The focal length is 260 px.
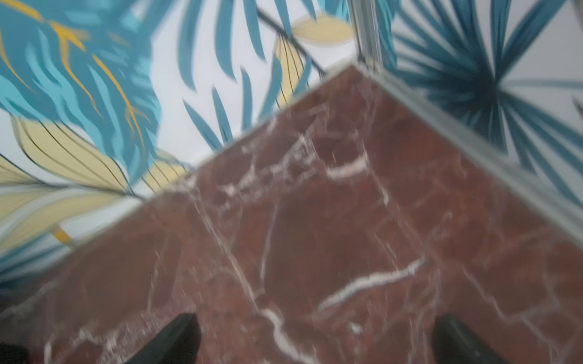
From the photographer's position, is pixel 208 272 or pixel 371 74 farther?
pixel 371 74

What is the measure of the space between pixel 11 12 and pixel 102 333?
40.1cm

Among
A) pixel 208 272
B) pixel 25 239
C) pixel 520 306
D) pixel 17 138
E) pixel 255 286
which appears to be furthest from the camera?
pixel 25 239

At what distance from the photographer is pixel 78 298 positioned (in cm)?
45.5

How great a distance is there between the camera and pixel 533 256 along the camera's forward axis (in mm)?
241

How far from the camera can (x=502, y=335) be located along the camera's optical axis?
0.734 feet

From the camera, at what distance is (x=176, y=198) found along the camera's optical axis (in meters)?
0.486

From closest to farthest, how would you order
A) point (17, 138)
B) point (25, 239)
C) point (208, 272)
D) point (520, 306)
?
1. point (520, 306)
2. point (208, 272)
3. point (17, 138)
4. point (25, 239)

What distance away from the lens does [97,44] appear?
0.378 metres

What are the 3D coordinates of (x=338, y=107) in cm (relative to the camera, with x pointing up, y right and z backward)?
(12.1, 8.4, -44.6)

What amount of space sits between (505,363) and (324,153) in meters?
0.353

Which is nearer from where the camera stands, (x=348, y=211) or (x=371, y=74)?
(x=348, y=211)

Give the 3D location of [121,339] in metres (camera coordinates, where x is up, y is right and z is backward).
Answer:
(-0.204, -0.232, -0.384)

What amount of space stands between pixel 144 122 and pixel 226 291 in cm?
30.2

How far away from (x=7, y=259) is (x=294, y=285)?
567mm

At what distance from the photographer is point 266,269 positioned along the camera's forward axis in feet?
1.146

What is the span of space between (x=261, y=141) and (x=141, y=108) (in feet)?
0.652

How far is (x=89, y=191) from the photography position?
505 mm

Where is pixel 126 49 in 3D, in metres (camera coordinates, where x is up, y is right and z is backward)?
(0.178, -0.235, -0.392)

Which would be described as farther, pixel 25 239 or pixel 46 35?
pixel 25 239

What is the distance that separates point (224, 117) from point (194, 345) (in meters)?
0.455

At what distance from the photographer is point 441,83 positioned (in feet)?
1.268

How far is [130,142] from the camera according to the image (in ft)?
1.564
